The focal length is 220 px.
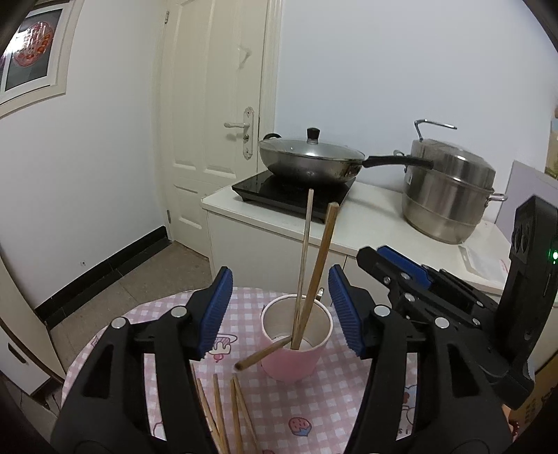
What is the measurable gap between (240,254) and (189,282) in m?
0.91

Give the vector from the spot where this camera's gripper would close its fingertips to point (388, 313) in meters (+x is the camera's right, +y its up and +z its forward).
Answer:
(0.045, -0.006, -0.055)

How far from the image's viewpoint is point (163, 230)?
5.249ft

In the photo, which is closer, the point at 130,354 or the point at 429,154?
the point at 130,354

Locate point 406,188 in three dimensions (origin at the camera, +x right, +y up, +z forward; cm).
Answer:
(34.1, 7.3, 51.7)

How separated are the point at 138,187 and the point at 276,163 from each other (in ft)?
4.16

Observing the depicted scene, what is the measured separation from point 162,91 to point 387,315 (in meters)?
1.57

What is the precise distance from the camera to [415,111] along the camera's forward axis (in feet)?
2.00

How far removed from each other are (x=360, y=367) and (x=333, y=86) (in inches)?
33.95

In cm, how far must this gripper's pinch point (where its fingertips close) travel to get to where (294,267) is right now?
37.4

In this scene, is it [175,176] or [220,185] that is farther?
[175,176]

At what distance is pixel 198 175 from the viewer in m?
1.22

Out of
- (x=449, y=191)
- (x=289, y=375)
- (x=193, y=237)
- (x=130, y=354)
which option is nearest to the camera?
(x=130, y=354)

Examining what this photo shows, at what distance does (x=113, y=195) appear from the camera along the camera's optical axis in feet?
3.71

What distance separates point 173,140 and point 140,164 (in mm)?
333

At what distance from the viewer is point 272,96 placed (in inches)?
32.57

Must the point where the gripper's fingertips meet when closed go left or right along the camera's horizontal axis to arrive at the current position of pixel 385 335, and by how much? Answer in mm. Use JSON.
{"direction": "right", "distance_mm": 39}

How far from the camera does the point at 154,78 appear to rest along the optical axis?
1.06m

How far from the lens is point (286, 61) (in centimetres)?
74.0

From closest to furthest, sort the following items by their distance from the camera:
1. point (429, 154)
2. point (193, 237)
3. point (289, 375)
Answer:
point (289, 375)
point (429, 154)
point (193, 237)

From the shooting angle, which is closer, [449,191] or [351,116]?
[449,191]

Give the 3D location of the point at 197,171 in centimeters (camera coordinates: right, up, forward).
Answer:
(-49.8, 26.1, 121.0)

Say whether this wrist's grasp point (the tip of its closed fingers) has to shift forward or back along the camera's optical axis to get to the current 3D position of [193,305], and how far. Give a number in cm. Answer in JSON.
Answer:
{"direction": "back", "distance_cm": 4.5}

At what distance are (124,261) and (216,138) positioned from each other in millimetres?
1147

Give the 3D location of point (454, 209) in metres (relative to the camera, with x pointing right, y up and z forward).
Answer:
(0.410, 0.014, 0.388)

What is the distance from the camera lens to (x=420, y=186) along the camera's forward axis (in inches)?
17.90

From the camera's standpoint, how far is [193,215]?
4.573 feet
